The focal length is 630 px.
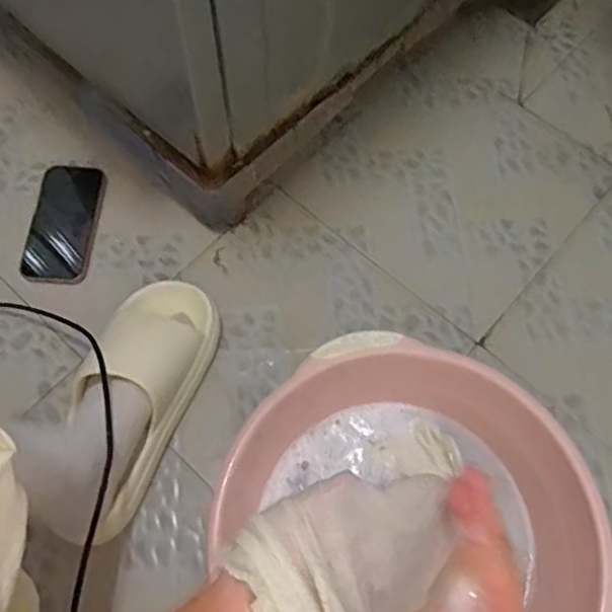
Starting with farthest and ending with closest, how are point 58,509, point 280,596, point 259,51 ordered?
point 259,51
point 58,509
point 280,596

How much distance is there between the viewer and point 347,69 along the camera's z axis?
0.682 meters

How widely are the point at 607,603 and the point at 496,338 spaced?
28.7 cm

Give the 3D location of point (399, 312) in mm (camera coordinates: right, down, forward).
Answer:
(103, 7, 691)

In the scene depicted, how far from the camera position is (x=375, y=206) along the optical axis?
2.423ft

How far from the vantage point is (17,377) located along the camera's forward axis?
2.199 ft

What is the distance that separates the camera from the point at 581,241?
0.716 m

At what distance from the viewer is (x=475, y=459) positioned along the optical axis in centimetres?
57.5

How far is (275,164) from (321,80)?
0.103m

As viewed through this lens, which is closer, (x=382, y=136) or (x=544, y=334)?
(x=544, y=334)

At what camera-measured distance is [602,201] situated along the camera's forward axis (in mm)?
739

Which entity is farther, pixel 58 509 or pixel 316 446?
pixel 316 446

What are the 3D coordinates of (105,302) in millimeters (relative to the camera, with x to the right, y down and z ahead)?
(-214, -4, 668)

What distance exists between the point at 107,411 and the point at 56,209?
0.296 m

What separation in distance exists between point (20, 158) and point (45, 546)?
1.467ft

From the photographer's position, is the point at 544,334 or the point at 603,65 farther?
the point at 603,65

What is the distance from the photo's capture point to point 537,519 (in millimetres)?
546

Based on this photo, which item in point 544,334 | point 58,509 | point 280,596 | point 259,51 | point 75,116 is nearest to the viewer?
point 280,596

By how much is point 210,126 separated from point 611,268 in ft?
1.541

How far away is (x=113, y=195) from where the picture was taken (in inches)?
28.69

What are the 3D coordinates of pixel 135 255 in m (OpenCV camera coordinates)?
(-0.196, -0.058, 0.718)

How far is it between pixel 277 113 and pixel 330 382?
0.291 m

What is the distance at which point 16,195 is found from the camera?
744mm
